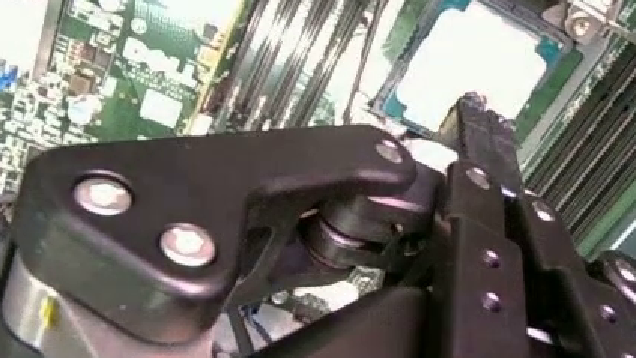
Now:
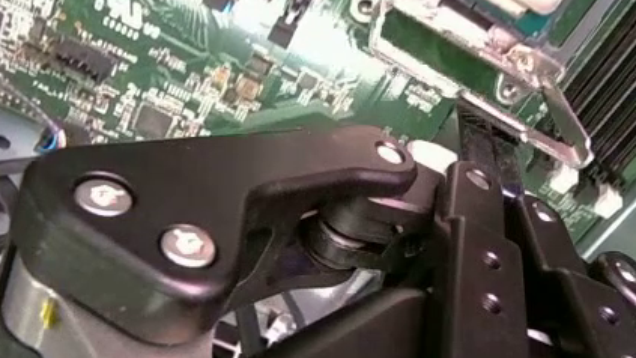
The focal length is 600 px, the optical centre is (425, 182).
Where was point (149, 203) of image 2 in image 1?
on the gripper
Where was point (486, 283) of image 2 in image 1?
on the gripper
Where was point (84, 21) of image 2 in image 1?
hidden
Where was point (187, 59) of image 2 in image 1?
hidden
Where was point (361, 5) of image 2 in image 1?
hidden
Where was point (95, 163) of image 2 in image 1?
on the gripper
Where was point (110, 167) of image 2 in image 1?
on the gripper
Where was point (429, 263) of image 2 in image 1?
on the gripper
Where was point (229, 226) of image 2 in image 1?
on the gripper
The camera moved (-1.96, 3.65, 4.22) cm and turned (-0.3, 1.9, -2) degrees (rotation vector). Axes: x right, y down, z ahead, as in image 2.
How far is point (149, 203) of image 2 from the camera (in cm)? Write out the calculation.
Same point in image 1: it moves with the camera, so can't triangulate
Depth by eye ≈ 7.3 cm
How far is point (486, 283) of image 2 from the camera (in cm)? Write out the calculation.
Same point in image 1: it moves with the camera, so can't triangulate
Depth by eye ≈ 8.7 cm
